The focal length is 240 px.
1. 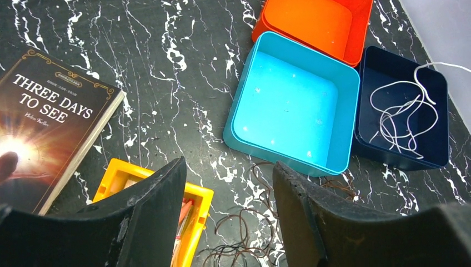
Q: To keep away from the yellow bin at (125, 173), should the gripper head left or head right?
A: right
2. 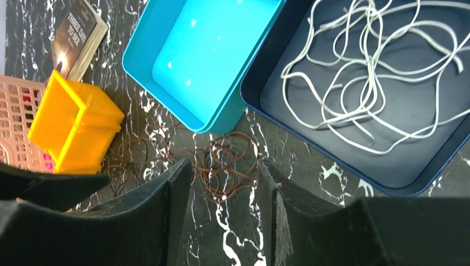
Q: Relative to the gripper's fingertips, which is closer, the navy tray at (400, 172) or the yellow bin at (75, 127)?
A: navy tray
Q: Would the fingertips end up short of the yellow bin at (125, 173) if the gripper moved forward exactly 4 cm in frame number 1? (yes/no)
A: Yes
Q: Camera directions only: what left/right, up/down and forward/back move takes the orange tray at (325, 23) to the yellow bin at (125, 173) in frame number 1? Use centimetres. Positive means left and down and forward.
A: (30, 27, -21)
